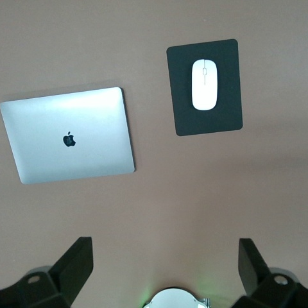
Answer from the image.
Input: Planning a pinch grasp on the mouse at column 203, row 84: how wide is it in inches?
Output: About 2.2 inches.
Input: What's the depth to the mouse at column 203, row 84 in inches?
Output: About 22.1 inches.
Input: Before I go further, how long is the mouse at column 203, row 84 in inches?
Output: About 4.4 inches.
